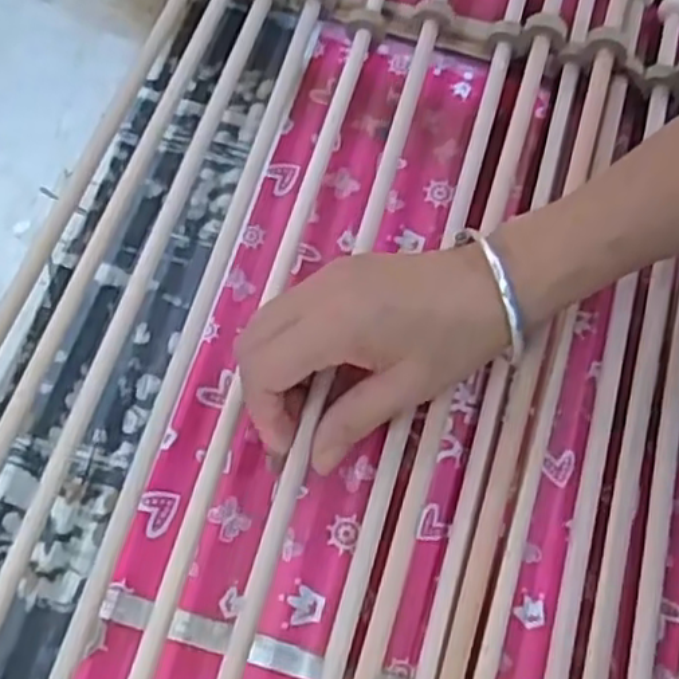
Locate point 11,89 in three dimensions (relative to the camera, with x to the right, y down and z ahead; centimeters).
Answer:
(-20.0, -15.4, 53.5)

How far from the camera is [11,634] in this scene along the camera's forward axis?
415mm

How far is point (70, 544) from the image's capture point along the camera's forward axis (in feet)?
1.42

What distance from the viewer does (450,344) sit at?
0.39 metres

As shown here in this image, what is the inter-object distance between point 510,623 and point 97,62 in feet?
1.32

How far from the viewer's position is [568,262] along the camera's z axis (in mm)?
385

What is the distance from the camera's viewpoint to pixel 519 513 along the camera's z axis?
43.1 centimetres

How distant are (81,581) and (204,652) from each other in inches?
2.69

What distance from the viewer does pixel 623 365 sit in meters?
0.46

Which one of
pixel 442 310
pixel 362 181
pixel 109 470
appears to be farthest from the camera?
pixel 362 181

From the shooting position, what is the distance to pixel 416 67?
0.52m

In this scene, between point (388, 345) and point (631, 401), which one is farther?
point (631, 401)

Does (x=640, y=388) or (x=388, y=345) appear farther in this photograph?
(x=640, y=388)

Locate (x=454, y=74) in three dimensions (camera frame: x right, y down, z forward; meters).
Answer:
(0.071, -0.164, 0.534)

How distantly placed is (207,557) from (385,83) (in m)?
0.30

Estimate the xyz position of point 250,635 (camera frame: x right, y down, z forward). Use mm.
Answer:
(-41, 135, 413)

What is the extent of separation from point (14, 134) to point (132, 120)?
0.229 feet

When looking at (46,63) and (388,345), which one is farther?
(46,63)

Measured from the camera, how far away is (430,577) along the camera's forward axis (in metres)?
0.42

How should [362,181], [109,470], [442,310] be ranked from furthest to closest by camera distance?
1. [362,181]
2. [109,470]
3. [442,310]

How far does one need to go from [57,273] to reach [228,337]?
0.10 m

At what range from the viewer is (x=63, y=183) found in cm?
50.7

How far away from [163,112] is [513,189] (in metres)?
0.21
